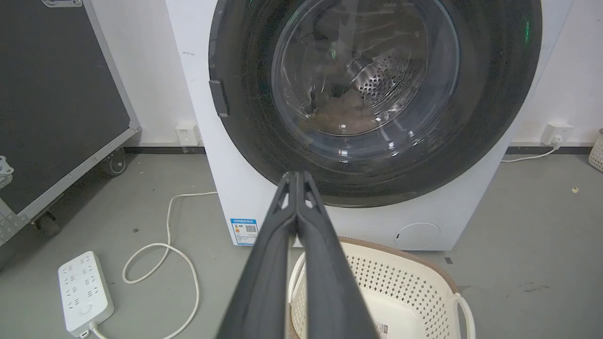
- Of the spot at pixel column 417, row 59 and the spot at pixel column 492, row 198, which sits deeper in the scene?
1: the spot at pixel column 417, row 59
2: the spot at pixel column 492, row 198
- 2
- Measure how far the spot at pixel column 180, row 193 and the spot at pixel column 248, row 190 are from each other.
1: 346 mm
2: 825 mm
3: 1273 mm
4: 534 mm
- 4
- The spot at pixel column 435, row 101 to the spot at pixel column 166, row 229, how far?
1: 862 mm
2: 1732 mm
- 1
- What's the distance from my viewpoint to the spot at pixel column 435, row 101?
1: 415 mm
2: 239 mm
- 1
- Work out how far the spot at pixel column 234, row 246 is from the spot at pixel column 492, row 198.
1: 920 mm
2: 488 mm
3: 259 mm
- 1
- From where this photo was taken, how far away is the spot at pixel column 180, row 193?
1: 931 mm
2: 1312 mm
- 1
